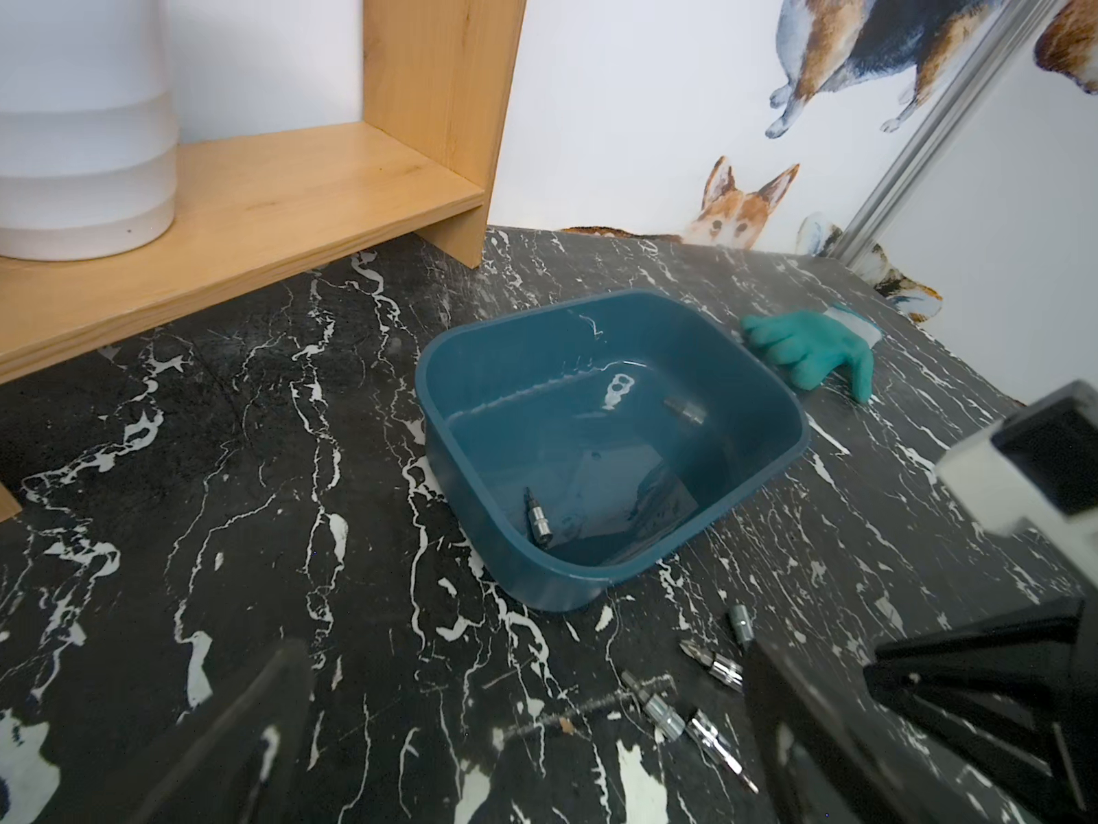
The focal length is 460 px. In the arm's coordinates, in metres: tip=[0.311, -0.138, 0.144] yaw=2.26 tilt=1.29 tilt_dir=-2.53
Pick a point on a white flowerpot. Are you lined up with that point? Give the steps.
White flowerpot: at (30, 112)
Spot straight below the gripper: (445, 788)
Offset right in the image ≈ -0.196 m
Offset up in the image ≈ 0.162 m
Image right, in the arm's axes = (cos(yaw), sin(yaw)) = (cos(2.26), sin(2.26)) = (-0.636, 0.772)
Image up, in the arm's axes = (-sin(yaw), cos(yaw)) = (-0.772, -0.636)
Move = offset right × image right + offset up × image up = -0.196 × (-0.636, 0.772) + 0.162 × (-0.772, -0.636) = (0.000, -0.254) m
Target = tip + move = (0.311, -0.138) + (0.000, -0.254) = (0.311, -0.392) m
Length of the move = √(0.000² + (-0.254)²) = 0.254 m
Lined up (within 0.02 m)? 0.254 ≥ 0.02, so no
